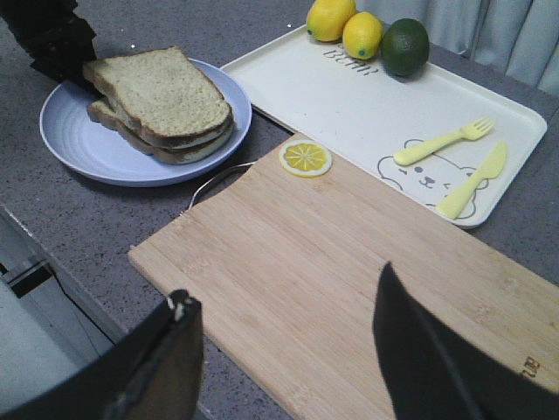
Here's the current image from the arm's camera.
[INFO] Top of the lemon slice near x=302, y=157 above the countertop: 22 millimetres
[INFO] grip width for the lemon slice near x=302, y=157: 58 millimetres
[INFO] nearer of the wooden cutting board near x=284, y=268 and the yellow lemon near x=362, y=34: the wooden cutting board
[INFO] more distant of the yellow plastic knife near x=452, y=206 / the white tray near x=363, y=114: the white tray
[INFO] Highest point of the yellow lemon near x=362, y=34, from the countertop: 58 millimetres
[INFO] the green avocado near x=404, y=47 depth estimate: 583 millimetres
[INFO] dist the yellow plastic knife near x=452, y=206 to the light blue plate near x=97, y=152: 383 millimetres
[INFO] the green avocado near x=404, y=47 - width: 65 millimetres
